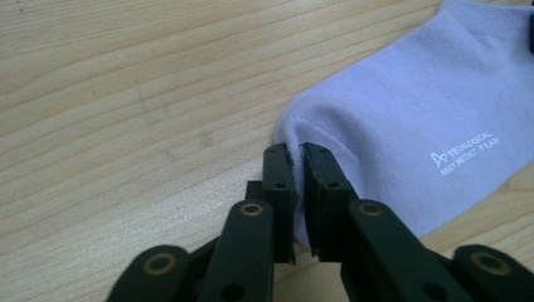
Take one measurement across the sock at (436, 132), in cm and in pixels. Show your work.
True size ≈ 7.4 cm
Edges: (383, 49), (480, 200)
Apparent size = sqrt((480 - 383)^2 + (200 - 49)^2) = 179 px
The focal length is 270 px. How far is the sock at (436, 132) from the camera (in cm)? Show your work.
Distance from the camera = focal length * true size / apparent size = 270 * 7.4 / 179 = 11.2 cm
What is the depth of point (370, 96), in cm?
10.9
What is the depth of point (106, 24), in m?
0.13
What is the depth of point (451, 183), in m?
0.10
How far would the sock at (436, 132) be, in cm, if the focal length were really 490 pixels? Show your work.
Distance from the camera = focal length * true size / apparent size = 490 * 7.4 / 179 = 20.3 cm
